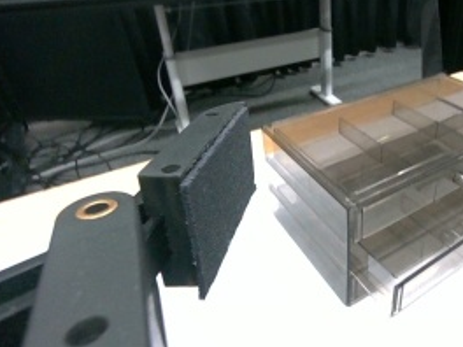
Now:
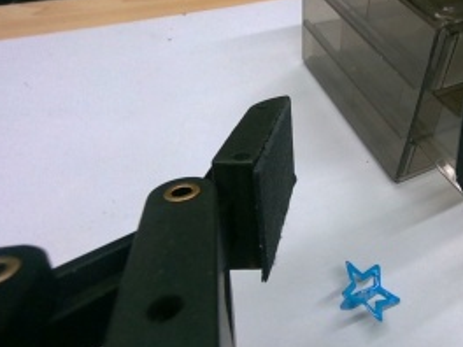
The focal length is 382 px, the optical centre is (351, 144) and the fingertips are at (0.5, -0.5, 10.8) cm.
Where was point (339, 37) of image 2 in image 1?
[292, 194]
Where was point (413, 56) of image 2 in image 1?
[338, 218]
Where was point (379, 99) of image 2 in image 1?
[325, 244]
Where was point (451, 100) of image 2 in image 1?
[372, 245]
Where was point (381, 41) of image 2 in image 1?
[316, 203]
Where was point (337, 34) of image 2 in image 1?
[291, 196]
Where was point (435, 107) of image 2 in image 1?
[362, 251]
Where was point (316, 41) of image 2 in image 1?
[277, 198]
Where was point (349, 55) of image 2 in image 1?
[300, 209]
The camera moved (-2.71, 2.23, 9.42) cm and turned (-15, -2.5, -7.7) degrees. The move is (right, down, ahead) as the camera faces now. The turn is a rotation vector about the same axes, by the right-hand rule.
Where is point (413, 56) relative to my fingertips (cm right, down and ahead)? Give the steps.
In image 1: (338, 218)
Lens distortion: small
Without the rotation = (338, 218) rotated by (15, 2.5, 7.7) degrees = (352, 116)
Parallax in x = 352 − 413 = -61 px
Pixels from centre = 352 − 351 = 1 px
Depth = (focal length × move right − pixels from centre × move ahead) ÷ parallax = (382 × (-2.71) − 1 × 9.42) ÷ (-61) = (-1035.22 − 9.42) ÷ (-61) = -1044.64 ÷ (-61) = 17.1 cm
Right of the camera = (x − centre x) × depth ÷ focal length = (413 − 351) × 17.1 ÷ 382 = 2.8 cm
Down from the camera = (y − centre y) × depth ÷ focal length = (56 − 144) × 17.1 ÷ 382 = -3.9 cm
Offset = (right, down, depth) − fingertips = (2.8, -3.9, 17.1) − (0.5, -0.5, 10.8) = (2.3, -3.4, 6.3) cm
Would closing now pinch that exact spot? no
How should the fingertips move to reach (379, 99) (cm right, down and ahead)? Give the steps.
In image 1: (325, 244)
Lens distortion: small
Without the rotation = (325, 244) rotated by (15, 2.5, 7.7) degrees = (336, 139)
Parallax in x = 336 − 379 = -43 px
Pixels from centre = 336 − 351 = -15 px
Depth = (focal length × move right − pixels from centre × move ahead) ÷ parallax = (382 × (-2.71) − (-15) × 9.42) ÷ (-43) = (-1035.22 − (-141.3)) ÷ (-43) = -893.92 ÷ (-43) = 20.8 cm
Right of the camera = (x − centre x) × depth ÷ focal length = (379 − 351) × 20.8 ÷ 382 = 1.5 cm
Down from the camera = (y − centre y) × depth ÷ focal length = (99 − 144) × 20.8 ÷ 382 = -2.5 cm
Offset = (right, down, depth) − fingertips = (1.5, -2.5, 20.8) − (0.5, -0.5, 10.8) = (1.0, -2.0, 10.0) cm
Would closing now pinch that exact spot? no
